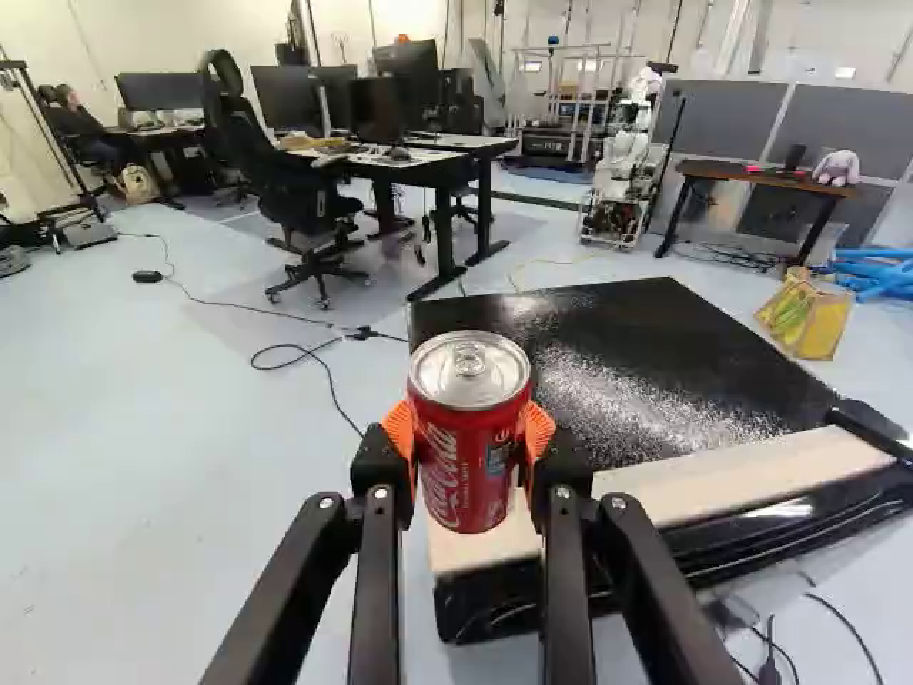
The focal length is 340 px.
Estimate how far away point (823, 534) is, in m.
0.29
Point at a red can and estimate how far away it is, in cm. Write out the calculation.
Pixel: (467, 386)
Opposite edges: (417, 431), (521, 431)
Apparent span = 521 − 417 = 104 px
Actual span ≈ 4.7 cm
Depth = focal length × actual span ÷ apparent span = 340 × 4.7 ÷ 104 = 15.4 cm
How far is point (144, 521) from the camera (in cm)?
103.5
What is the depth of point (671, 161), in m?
2.87
